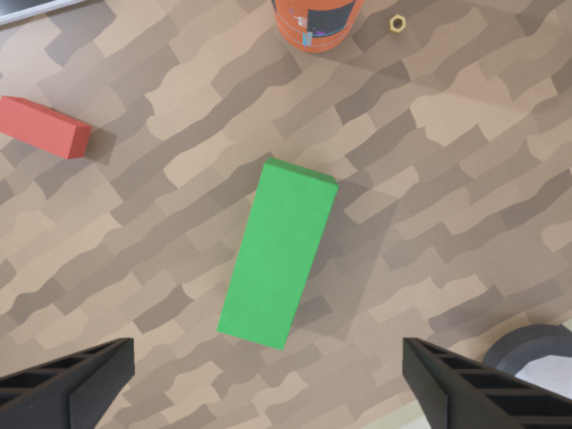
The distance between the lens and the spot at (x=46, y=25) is 26 cm.
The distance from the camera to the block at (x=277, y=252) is 24 cm.
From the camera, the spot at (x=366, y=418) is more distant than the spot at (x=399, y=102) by 6 cm.
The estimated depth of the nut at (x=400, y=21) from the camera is 25 cm.
